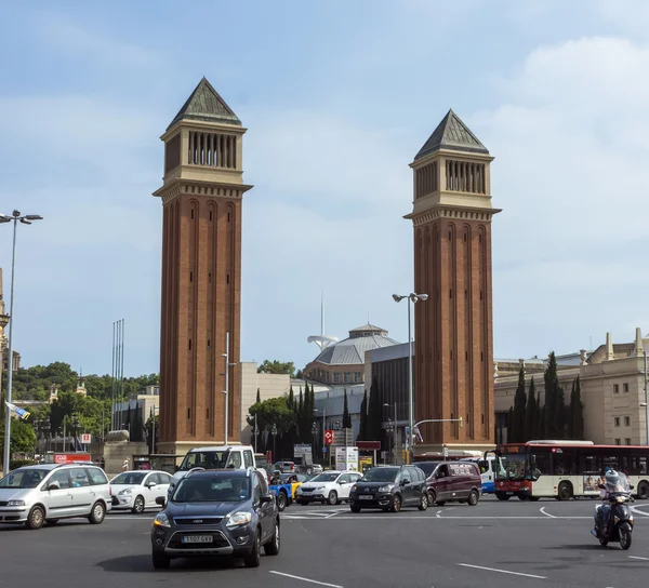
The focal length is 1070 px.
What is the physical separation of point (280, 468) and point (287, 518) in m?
43.0

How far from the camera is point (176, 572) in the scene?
15.4 m

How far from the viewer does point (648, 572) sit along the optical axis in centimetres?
1559

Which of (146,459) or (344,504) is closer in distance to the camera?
(344,504)

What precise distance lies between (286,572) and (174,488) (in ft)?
8.21

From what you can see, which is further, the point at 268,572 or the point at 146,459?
the point at 146,459

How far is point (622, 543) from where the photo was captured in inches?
755

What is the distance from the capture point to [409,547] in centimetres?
1998

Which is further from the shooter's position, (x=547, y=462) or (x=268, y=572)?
(x=547, y=462)

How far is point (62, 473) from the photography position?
85.0 feet

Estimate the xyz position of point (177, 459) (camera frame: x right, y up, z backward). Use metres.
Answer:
(-10.68, -12.10, -77.75)

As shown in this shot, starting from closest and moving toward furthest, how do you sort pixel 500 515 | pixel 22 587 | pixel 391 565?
pixel 22 587 < pixel 391 565 < pixel 500 515

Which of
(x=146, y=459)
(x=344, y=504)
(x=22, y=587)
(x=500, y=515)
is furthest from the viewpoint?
(x=146, y=459)

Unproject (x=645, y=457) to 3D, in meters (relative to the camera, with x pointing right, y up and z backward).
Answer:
(15.14, -7.74, -50.38)

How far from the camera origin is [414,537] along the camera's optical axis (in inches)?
889

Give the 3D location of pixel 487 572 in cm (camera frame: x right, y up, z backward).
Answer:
(236, -404, -1549)

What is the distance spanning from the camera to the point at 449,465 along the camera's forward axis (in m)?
39.7

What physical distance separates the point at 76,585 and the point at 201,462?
1802 cm

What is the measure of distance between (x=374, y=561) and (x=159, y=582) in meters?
4.22

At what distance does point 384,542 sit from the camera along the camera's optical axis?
2133 centimetres

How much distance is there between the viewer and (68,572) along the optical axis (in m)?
15.5

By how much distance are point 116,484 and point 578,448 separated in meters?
22.2

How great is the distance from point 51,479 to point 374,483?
11886mm
